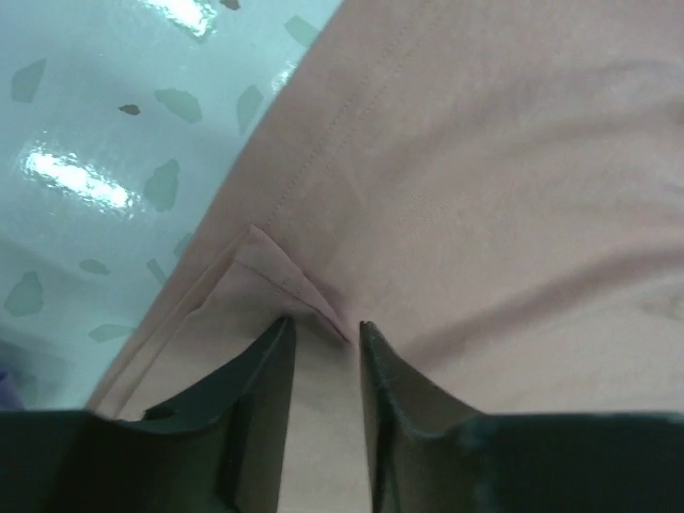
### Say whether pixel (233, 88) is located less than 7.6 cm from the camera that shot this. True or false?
False

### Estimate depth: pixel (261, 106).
12.9 cm

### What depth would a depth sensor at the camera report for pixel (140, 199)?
13.0 cm

